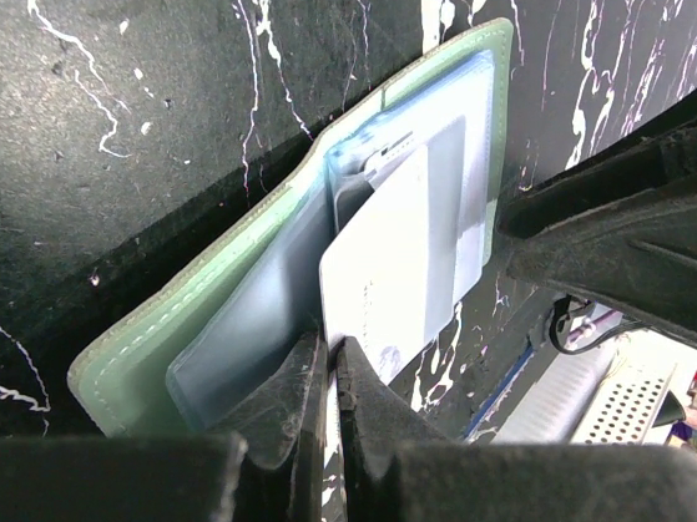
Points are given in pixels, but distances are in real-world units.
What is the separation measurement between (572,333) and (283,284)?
39.5 cm

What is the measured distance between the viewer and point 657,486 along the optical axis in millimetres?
31

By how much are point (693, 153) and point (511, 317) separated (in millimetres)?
172

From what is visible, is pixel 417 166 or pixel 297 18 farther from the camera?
pixel 417 166

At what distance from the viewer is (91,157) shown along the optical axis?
0.090 metres

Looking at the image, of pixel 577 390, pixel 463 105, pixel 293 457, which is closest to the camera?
pixel 293 457

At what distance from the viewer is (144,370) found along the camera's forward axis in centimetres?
9.8

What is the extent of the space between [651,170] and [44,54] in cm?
17.1

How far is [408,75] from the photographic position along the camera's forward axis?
14.7 centimetres

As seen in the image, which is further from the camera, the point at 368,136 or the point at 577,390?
the point at 577,390

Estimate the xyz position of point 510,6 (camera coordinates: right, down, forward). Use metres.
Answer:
(0.055, -0.086, 0.185)

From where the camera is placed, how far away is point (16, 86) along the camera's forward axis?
0.078m

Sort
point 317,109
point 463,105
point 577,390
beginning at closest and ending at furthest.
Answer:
point 317,109, point 463,105, point 577,390

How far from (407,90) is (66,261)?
3.84 inches

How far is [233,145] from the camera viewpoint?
113mm

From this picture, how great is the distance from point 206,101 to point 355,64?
45 millimetres

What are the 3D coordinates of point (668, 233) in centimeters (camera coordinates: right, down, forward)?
(9.2, -0.8, 15.5)

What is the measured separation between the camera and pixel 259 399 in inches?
3.67

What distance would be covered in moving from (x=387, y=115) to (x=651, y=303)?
0.340 ft

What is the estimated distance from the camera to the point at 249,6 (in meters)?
0.104

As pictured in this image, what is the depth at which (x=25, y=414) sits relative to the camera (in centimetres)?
9.6

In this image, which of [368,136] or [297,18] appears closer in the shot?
[297,18]

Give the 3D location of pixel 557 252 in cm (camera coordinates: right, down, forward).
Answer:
(6.3, -0.3, 16.4)
